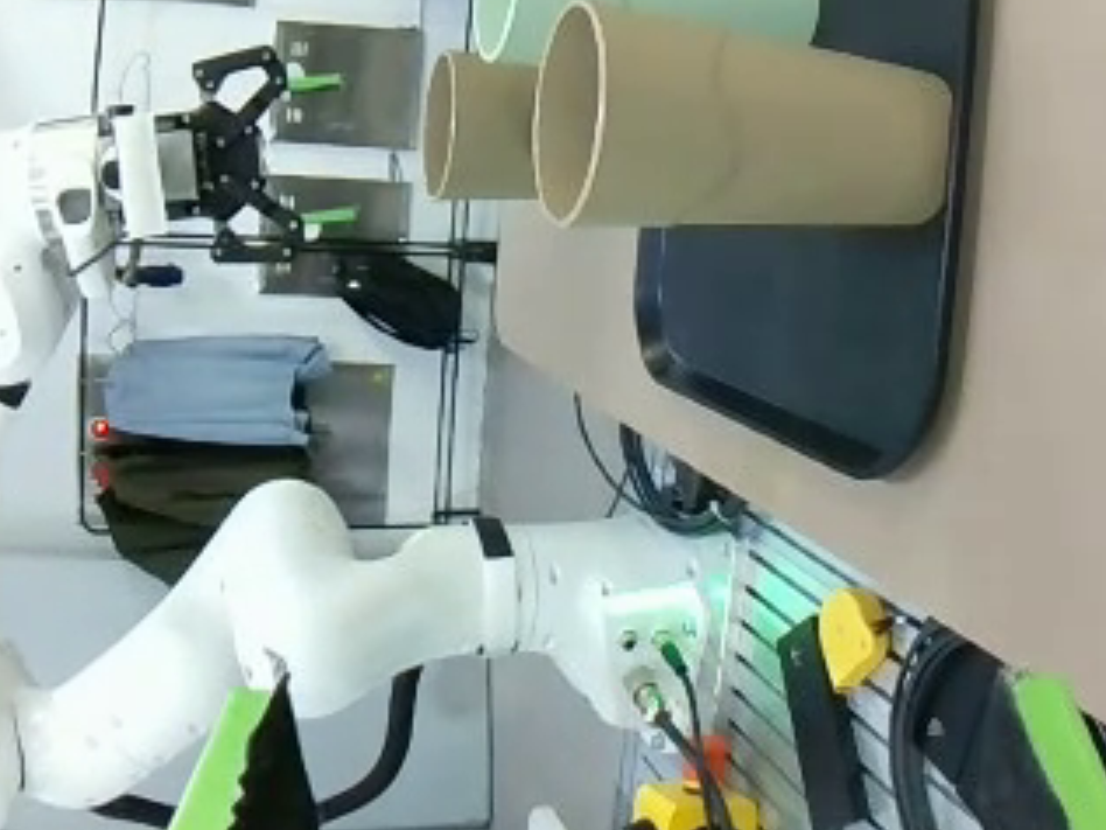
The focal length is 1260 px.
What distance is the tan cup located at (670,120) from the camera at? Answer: 440 mm.
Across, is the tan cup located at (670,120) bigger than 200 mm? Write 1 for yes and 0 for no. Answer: 0
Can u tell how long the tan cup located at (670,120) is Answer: 167 mm.
